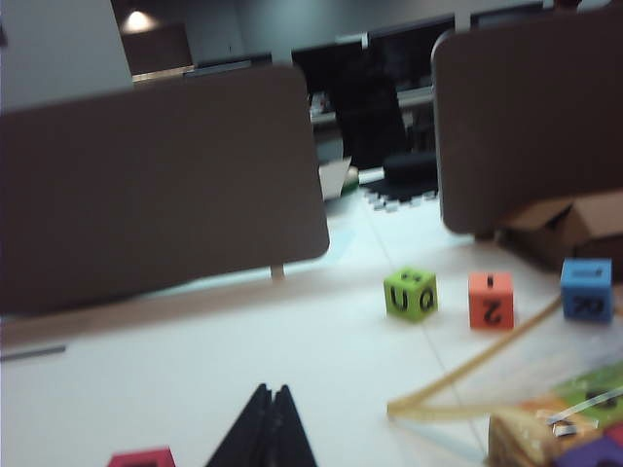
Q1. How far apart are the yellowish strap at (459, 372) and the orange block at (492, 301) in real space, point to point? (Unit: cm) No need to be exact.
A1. 11 cm.

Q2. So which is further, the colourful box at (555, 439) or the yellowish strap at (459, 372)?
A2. The yellowish strap.

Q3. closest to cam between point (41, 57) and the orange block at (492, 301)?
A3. The orange block at (492, 301).

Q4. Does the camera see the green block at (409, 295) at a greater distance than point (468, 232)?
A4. No.

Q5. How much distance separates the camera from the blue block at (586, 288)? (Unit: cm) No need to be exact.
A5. 51 cm.

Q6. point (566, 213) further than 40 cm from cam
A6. Yes.

